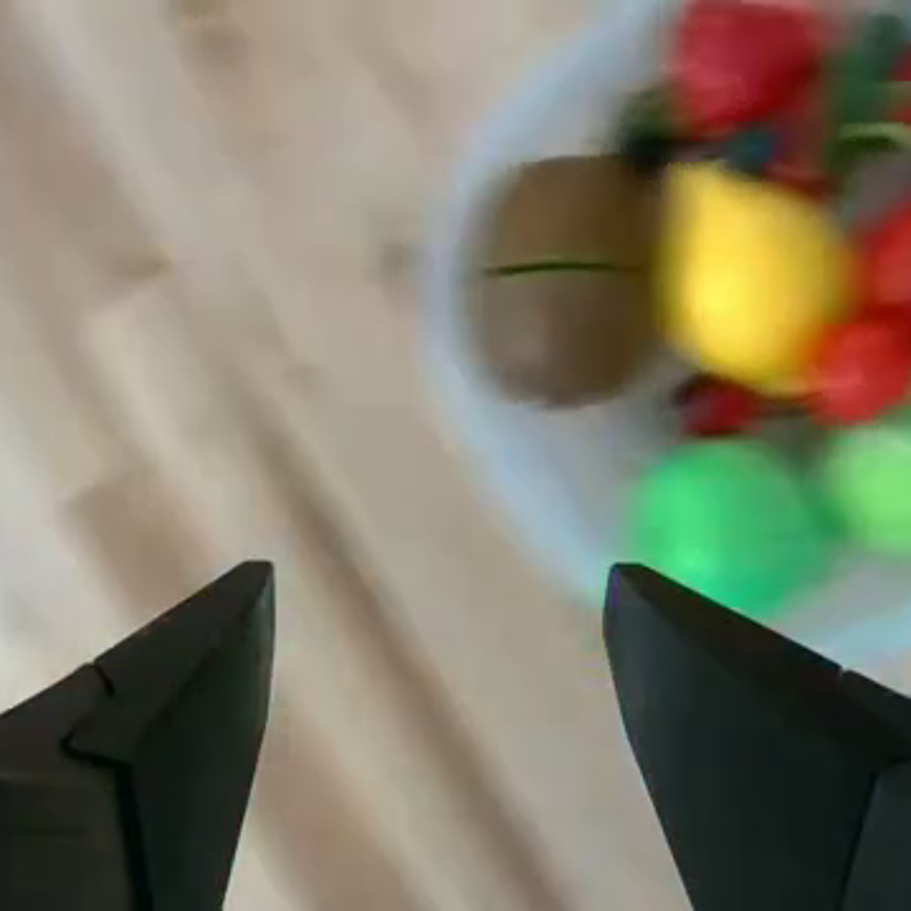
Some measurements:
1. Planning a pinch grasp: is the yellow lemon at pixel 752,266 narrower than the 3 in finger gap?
Yes.
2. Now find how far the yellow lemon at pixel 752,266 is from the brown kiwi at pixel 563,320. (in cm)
4.5 cm.
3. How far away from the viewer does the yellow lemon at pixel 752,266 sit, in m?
0.191 m.
